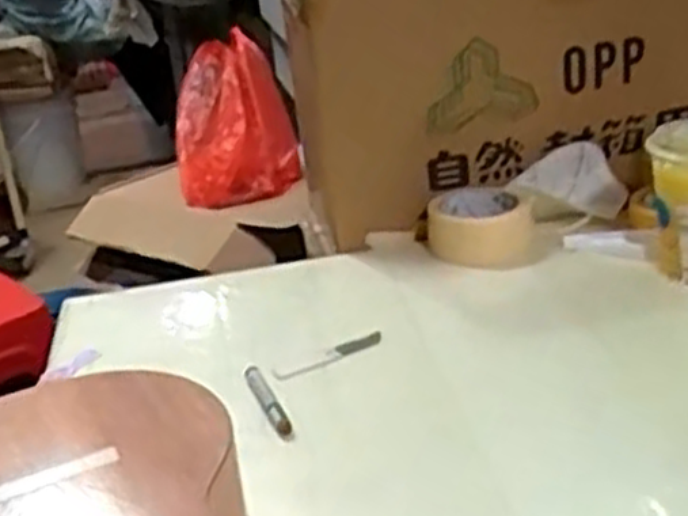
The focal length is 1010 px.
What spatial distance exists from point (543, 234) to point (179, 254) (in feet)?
1.823

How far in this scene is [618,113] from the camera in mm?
1029

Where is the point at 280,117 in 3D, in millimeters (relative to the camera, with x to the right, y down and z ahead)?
(-100, -221, 1583)

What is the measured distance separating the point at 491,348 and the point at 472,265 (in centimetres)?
17.5

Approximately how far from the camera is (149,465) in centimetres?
58.1

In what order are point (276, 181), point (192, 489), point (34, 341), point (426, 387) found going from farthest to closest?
point (34, 341)
point (276, 181)
point (426, 387)
point (192, 489)

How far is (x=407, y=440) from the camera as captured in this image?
0.719m

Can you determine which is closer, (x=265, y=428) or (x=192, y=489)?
(x=192, y=489)

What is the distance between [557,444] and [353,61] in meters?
0.464

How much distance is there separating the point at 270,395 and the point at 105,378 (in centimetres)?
14.9

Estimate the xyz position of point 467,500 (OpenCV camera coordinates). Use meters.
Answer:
(0.079, 0.156, 0.650)

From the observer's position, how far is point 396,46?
38.57 inches

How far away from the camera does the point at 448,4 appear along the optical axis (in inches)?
36.23

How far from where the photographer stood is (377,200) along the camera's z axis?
3.477ft

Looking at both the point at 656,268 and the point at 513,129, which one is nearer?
the point at 656,268

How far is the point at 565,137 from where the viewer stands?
3.417ft

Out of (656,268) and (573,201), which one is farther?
(573,201)

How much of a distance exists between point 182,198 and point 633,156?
27.19 inches

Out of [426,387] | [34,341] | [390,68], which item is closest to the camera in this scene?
[426,387]

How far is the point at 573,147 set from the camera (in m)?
1.030

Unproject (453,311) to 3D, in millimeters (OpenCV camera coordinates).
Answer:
(97, 47, 892)

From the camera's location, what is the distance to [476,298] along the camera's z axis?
2.990ft

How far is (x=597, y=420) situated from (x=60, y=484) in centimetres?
37.9
